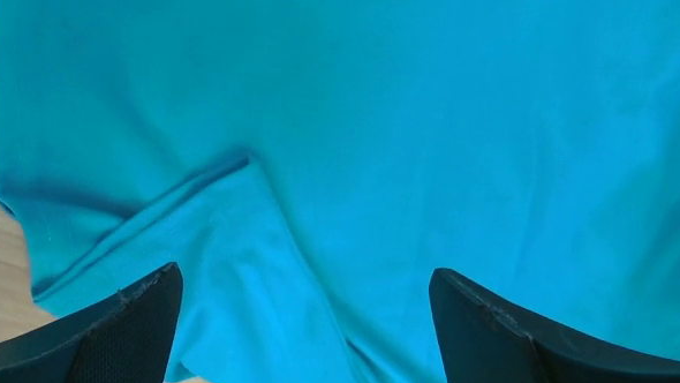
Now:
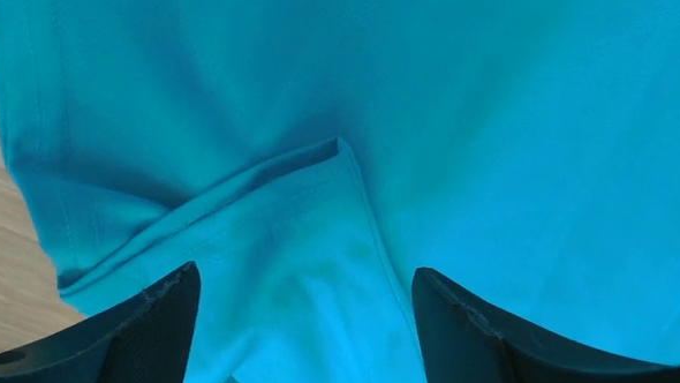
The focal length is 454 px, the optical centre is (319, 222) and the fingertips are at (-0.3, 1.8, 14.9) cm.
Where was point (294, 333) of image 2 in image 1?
[230, 310]
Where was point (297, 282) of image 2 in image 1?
[230, 266]
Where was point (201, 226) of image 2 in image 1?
[151, 230]
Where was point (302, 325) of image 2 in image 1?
[236, 304]
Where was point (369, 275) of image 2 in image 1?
[285, 259]
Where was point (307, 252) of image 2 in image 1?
[235, 242]
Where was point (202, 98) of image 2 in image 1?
[147, 132]
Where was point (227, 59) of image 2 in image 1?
[163, 102]
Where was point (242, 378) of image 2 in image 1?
[192, 365]
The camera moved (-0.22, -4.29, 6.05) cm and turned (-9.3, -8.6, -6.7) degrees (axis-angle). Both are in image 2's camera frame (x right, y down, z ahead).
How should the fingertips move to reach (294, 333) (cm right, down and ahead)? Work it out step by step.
Same point in image 1: (230, 310)
Lens distortion: small
Corrected for the turn = (230, 310) rotated by (9.3, 8.6, 6.7) degrees = (295, 228)
Shift in y = 228 − 333 = -105 px
Pixels from centre = 228 − 222 = 6 px
Depth = (focal length × move down − pixels from centre × move ahead) ÷ shift = (454 × (-4.29) − 6 × 6.05) ÷ (-105) = (-1947.66 − 36.3) ÷ (-105) = -1983.96 ÷ (-105) = 18.9 cm
Right of the camera = (x − centre x) × depth ÷ focal length = (294 − 319) × 18.9 ÷ 454 = -1.0 cm
Down from the camera = (y − centre y) × depth ÷ focal length = (333 − 222) × 18.9 ÷ 454 = 4.6 cm
Offset = (right, down, depth) − fingertips = (-1.0, 4.6, 18.9) − (-0.3, 1.8, 14.9) = (-0.7, 2.8, 4.0) cm
Between the fingers? no
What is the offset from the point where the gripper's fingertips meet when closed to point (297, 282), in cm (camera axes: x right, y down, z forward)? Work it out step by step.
Same point in image 1: (230, 266)
Lens distortion: small
Corrected for the turn = (230, 266) rotated by (9.3, 8.6, 6.7) degrees = (299, 185)
Shift in y = 185 − 282 = -97 px
Pixels from centre = 185 − 222 = -37 px
Depth = (focal length × move down − pixels from centre × move ahead) ÷ shift = (454 × (-4.29) − (-37) × 6.05) ÷ (-97) = (-1947.66 − (-223.85)) ÷ (-97) = -1723.81 ÷ (-97) = 17.8 cm
Right of the camera = (x − centre x) × depth ÷ focal length = (297 − 319) × 17.8 ÷ 454 = -0.9 cm
Down from the camera = (y − centre y) × depth ÷ focal length = (282 − 222) × 17.8 ÷ 454 = 2.4 cm
Offset = (right, down, depth) − fingertips = (-0.9, 2.4, 17.8) − (-0.3, 1.8, 14.9) = (-0.6, 0.6, 2.9) cm
Between the fingers? no
